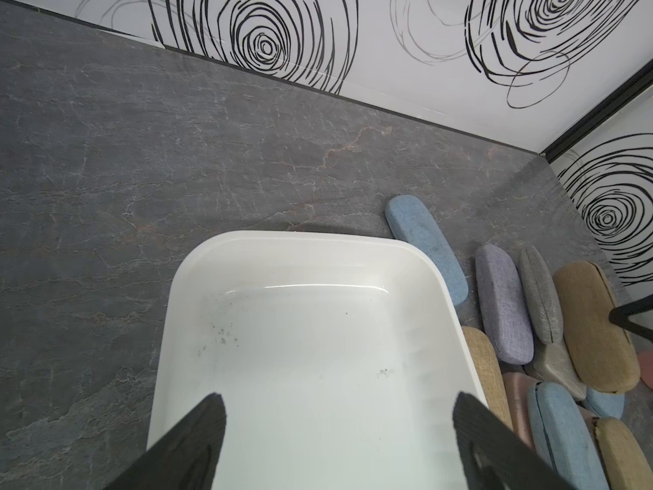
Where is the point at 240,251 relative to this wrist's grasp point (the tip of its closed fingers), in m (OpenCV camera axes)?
(-0.080, -0.046, 0.150)

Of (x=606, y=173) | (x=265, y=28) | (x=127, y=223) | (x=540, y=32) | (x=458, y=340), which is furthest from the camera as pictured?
(x=606, y=173)

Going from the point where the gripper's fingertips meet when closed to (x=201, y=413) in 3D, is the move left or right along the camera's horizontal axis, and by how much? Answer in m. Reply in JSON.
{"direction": "left", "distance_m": 0.042}

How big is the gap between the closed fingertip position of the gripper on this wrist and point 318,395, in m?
0.179

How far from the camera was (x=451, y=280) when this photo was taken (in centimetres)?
33.4

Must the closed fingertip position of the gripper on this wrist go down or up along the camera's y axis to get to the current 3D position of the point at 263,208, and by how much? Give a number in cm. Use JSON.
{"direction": "up", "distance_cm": 9.2}

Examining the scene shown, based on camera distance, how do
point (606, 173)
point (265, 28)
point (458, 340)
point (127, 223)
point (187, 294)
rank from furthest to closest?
point (606, 173) > point (265, 28) > point (127, 223) > point (458, 340) > point (187, 294)

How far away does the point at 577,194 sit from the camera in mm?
676

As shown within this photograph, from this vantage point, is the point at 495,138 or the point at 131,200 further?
the point at 495,138

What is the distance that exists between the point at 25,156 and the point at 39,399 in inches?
8.51

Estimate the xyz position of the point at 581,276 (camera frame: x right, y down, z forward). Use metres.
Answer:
(0.343, 0.039, 0.348)

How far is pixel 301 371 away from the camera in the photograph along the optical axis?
260 mm

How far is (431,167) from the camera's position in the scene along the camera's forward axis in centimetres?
49.7

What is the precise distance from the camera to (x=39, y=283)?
0.236 meters

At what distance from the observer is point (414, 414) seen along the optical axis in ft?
0.900

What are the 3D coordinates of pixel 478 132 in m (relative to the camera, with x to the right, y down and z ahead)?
(0.374, -0.257, 0.653)

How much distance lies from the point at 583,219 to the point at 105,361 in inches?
34.25

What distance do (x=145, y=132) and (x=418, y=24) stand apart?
45.2 cm

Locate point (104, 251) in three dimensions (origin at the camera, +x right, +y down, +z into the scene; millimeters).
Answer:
(-202, 6, 262)

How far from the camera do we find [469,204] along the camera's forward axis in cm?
48.4

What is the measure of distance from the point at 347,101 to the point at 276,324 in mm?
404

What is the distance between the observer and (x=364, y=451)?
0.804 ft

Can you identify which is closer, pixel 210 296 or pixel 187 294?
pixel 187 294

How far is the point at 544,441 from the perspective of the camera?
0.857ft

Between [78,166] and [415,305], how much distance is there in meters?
0.377

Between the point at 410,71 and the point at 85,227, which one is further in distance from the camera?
the point at 410,71

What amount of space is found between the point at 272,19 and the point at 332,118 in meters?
0.163
